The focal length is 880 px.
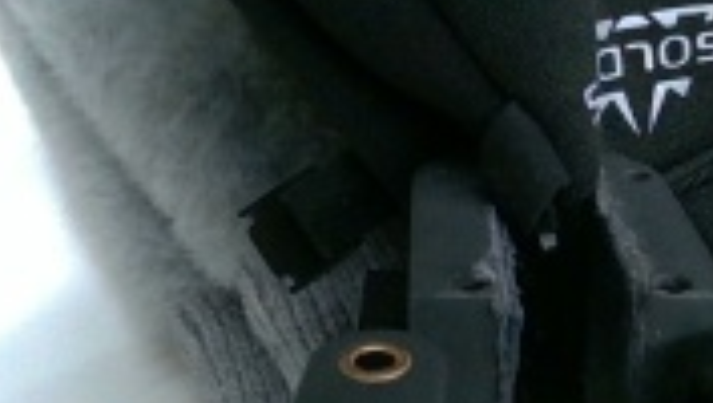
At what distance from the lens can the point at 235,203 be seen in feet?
0.540

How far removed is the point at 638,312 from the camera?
0.076 m

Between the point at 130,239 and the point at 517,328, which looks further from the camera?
the point at 130,239

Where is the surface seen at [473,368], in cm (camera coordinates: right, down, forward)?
(1.1, 1.5, 7.9)

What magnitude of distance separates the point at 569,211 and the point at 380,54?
2.6 centimetres

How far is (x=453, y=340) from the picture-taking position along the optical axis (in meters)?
0.079

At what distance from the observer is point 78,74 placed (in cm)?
17.4

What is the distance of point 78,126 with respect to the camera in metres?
0.220

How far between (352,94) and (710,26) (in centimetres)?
4.7

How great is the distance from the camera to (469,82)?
0.307 ft

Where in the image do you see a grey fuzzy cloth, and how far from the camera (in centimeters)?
[102,66], 17.1 centimeters

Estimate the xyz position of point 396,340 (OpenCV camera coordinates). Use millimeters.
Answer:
(4, 12, 77)

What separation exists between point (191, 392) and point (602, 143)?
5.14 inches

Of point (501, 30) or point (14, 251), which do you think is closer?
point (501, 30)

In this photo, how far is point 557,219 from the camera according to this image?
3.58 inches

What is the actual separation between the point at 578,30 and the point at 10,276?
15.2 centimetres

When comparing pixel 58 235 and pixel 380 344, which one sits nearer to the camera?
pixel 380 344

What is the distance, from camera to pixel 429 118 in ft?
0.332
